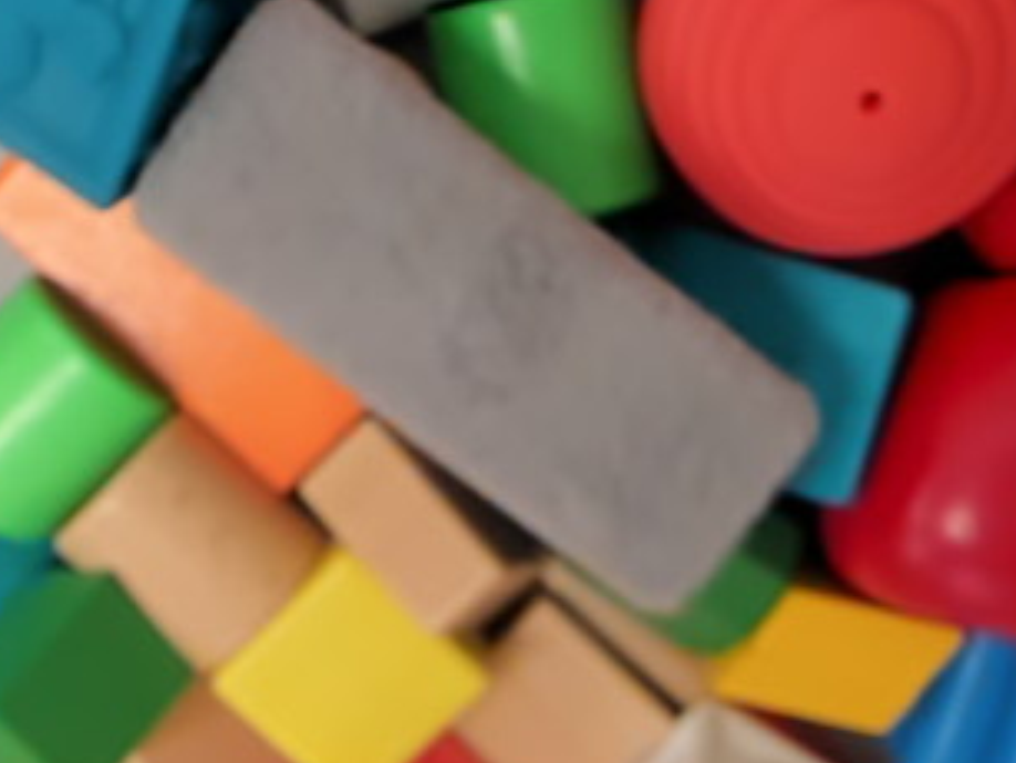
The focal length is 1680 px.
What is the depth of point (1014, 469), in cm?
32.4
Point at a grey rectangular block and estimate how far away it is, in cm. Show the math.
Location: (313, 180)
Edge pixels: (202, 90), (749, 526)
Size in pixels = √((749 - 202)² + (526 - 90)²) = 700 px
True size ≈ 12.7 cm
Distance = focal length × true size / size in pixels = 1680 × 12.7 / 700 = 30.5 cm
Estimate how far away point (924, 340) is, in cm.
34.0
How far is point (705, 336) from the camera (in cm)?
30.6
